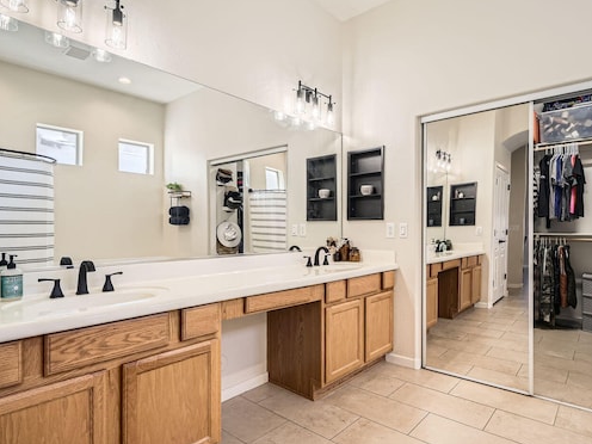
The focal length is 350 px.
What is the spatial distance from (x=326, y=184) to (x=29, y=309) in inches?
93.7

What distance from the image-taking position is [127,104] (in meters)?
2.06

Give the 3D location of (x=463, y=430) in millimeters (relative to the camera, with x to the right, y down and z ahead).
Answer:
(984, 1219, 1910)

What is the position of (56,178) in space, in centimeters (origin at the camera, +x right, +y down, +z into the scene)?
(-116, -21, 180)

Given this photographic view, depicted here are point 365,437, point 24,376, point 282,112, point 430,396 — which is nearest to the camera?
point 24,376

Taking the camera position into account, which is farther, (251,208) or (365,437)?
(251,208)

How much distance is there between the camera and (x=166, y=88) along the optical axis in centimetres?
219

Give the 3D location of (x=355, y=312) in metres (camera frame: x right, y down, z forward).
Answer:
(0.45, 0.68, 2.56)

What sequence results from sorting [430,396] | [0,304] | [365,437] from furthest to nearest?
[430,396] → [365,437] → [0,304]

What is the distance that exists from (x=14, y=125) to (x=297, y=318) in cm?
189

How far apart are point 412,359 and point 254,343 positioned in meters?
1.34

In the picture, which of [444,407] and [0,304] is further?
[444,407]

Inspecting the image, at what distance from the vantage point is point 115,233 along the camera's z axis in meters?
2.00

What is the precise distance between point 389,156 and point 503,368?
1954mm

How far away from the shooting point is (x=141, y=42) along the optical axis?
6.77ft

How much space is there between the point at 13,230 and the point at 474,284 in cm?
312

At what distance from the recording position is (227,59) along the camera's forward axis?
2505 millimetres

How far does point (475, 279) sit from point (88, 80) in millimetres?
3064

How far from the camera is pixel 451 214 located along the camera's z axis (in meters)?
2.88

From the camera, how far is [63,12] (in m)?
1.80

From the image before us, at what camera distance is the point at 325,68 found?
3.23m

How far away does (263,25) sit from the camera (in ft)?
8.95

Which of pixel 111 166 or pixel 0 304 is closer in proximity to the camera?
pixel 0 304
